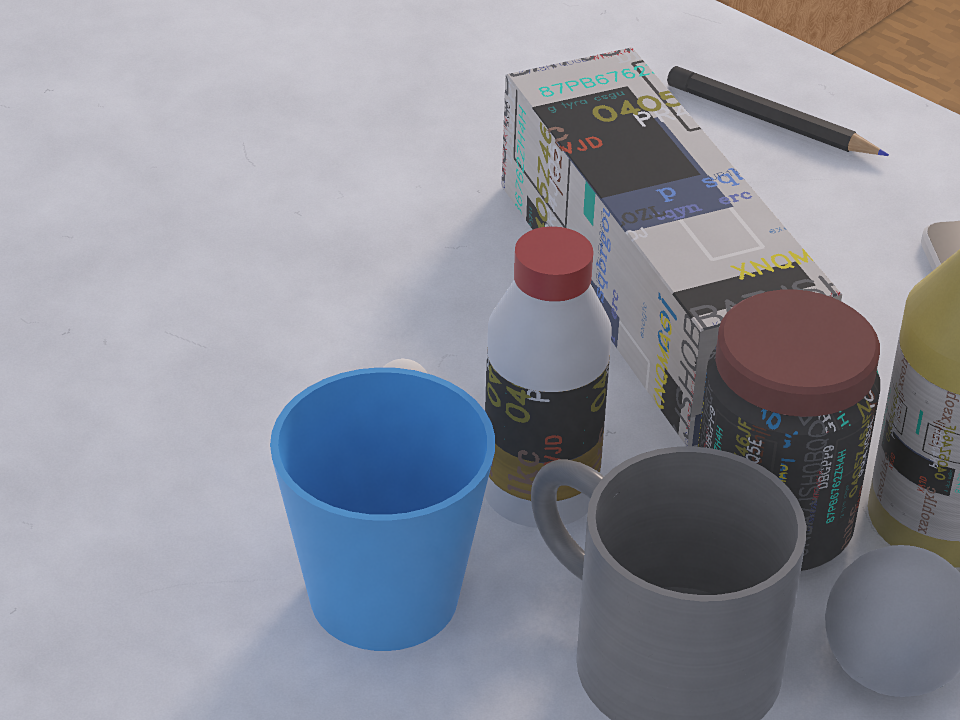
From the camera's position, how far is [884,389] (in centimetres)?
98.3

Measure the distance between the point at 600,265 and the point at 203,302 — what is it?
18.2cm

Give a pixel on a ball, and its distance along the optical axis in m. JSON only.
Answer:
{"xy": [896, 621], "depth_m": 0.812}

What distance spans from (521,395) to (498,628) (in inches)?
3.60

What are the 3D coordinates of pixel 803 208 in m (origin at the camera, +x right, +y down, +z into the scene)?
(0.157, -0.074, 1.083)

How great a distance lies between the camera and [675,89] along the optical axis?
1.16 metres

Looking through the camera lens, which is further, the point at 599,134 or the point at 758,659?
the point at 599,134

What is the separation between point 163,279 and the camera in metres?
1.03

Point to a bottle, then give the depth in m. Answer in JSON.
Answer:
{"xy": [546, 372], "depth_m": 0.858}

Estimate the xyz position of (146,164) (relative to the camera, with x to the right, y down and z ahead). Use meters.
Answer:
(-0.164, -0.096, 1.098)

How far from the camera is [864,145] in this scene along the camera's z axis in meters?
1.11

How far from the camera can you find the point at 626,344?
0.99 metres

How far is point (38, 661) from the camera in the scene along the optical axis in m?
0.85

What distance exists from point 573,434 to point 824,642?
127mm

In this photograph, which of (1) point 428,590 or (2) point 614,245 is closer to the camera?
(1) point 428,590

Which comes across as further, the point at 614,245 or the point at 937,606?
the point at 614,245

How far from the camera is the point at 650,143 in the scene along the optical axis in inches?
39.64

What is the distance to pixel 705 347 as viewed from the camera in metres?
0.92

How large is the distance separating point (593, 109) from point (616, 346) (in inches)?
4.45
